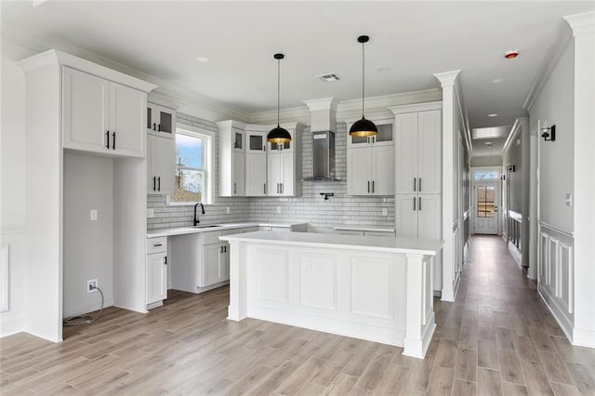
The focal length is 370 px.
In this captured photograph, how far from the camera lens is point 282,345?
3287mm

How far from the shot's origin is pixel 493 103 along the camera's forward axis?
621cm

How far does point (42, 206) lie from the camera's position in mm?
3447

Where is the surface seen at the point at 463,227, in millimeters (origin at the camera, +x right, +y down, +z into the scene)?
(3494, 617, 7688)

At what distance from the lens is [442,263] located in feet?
15.7

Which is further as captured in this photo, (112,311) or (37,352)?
(112,311)

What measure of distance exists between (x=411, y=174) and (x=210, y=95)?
3.29 metres

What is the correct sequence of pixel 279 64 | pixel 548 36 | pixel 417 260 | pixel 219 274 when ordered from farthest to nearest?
pixel 219 274, pixel 279 64, pixel 548 36, pixel 417 260

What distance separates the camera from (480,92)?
556 cm

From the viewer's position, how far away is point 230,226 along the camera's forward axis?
18.2ft

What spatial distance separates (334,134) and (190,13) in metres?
3.43

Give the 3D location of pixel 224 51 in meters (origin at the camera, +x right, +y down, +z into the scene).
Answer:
(-0.81, -1.63, 4.07)

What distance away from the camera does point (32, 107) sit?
11.6 ft

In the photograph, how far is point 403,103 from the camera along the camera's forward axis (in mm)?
5695

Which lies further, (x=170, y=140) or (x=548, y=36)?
(x=170, y=140)

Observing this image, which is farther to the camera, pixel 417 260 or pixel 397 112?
pixel 397 112

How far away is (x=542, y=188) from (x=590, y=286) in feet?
6.18

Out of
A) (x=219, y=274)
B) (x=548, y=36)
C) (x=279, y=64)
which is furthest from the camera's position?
(x=219, y=274)

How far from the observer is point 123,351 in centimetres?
314

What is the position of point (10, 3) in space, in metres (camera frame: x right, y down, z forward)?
(-2.42, -1.64, 3.08)

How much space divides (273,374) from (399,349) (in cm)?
114

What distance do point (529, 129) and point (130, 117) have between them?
6.77m

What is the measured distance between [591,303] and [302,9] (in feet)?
11.9
